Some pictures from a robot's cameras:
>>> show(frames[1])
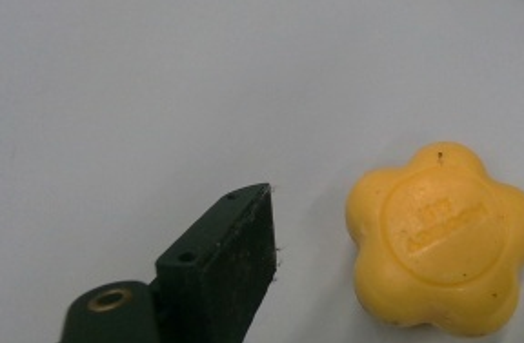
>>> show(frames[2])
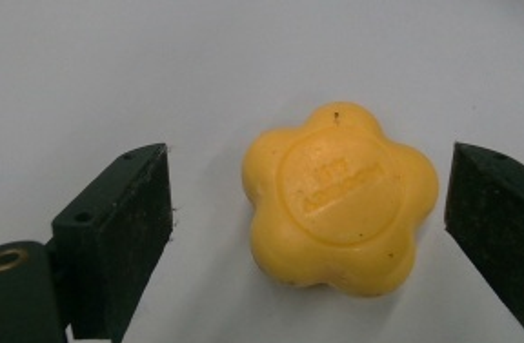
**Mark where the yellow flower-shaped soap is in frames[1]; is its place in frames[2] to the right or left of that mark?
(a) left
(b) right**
a

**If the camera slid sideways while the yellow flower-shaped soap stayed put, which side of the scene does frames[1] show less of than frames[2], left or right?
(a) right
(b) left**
a

